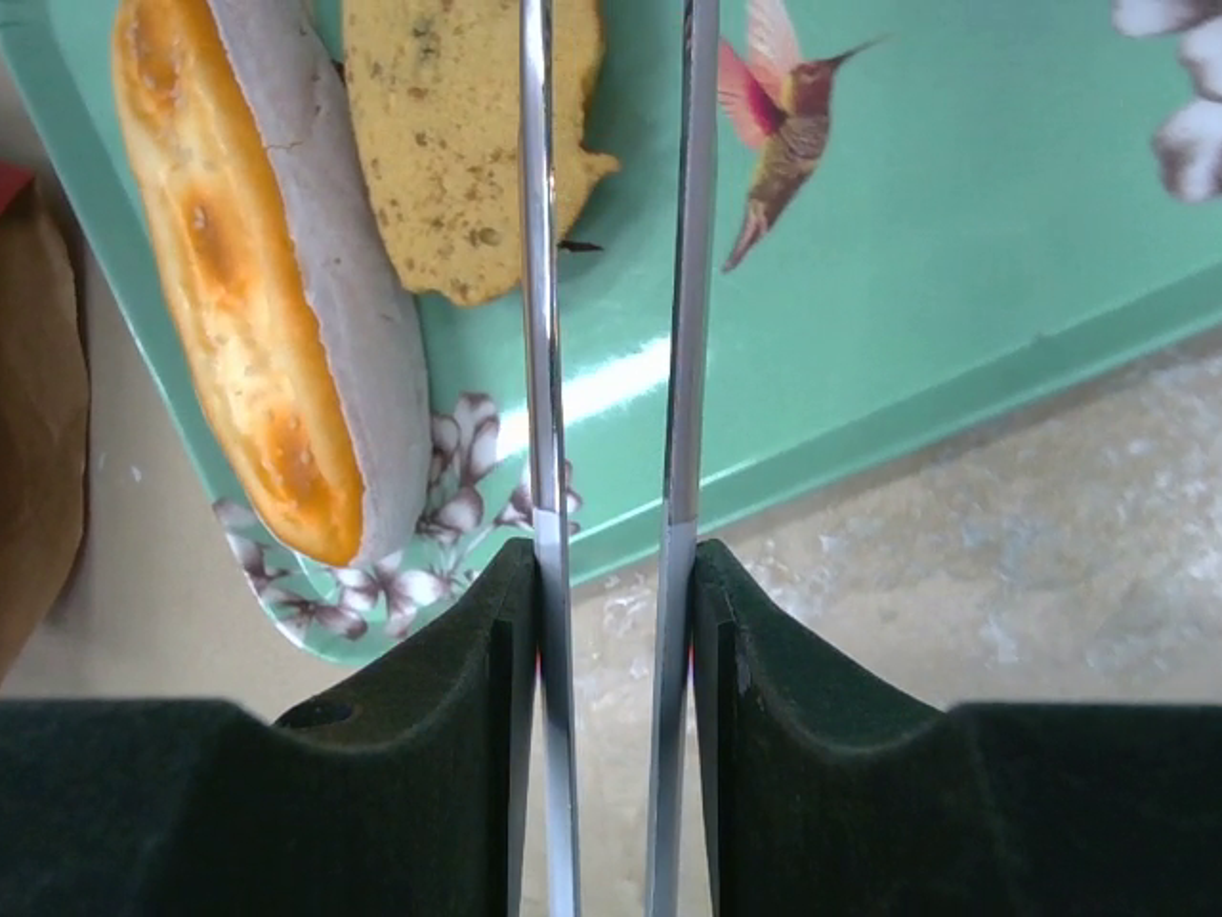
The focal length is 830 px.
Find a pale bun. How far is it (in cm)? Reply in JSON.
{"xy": [281, 291], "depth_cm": 23.5}
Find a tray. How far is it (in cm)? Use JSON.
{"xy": [995, 253], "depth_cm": 20.3}
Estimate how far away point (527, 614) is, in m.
0.119
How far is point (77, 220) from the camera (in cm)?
32.9
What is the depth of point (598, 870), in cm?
29.3
